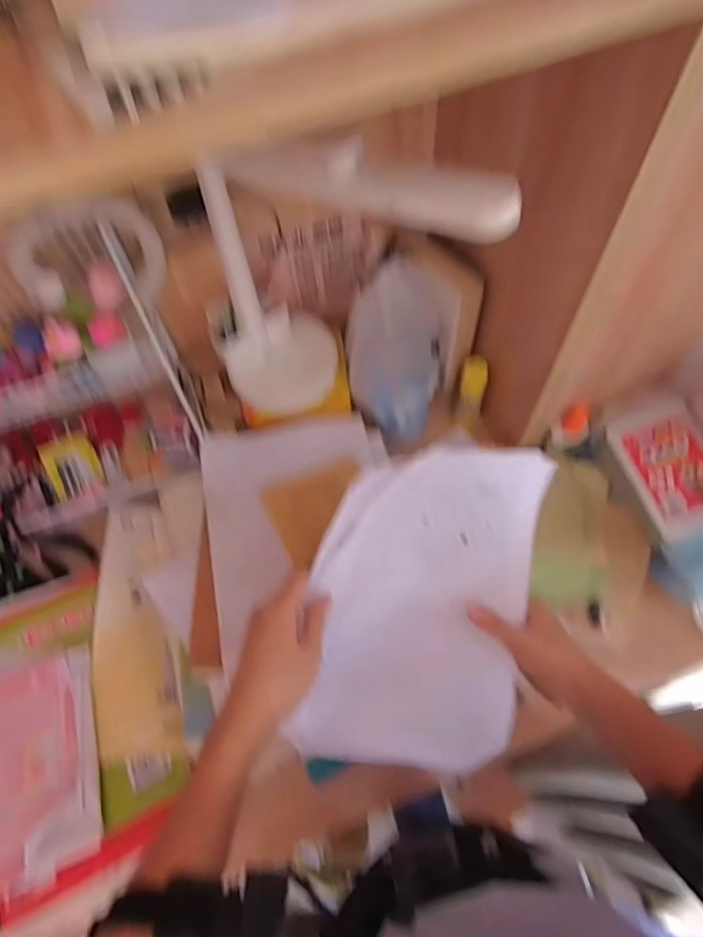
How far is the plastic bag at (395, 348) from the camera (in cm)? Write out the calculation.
Edges: (423, 268), (380, 432)
True size ≈ 20.1 cm
Size in the image = √((423 − 380)² + (432 − 268)²) = 170 px
Focal length ≈ 560 px
Depth = focal length × true size ÷ size in the image = 560 × 20.1 ÷ 170 = 66.2 cm
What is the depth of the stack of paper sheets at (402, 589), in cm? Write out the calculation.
Edges: (445, 445), (392, 765)
True size ≈ 26.9 cm
Size in the image = √((445 − 392)² + (765 − 445)²) = 324 px
Depth = focal length × true size ÷ size in the image = 560 × 26.9 ÷ 324 = 46.5 cm
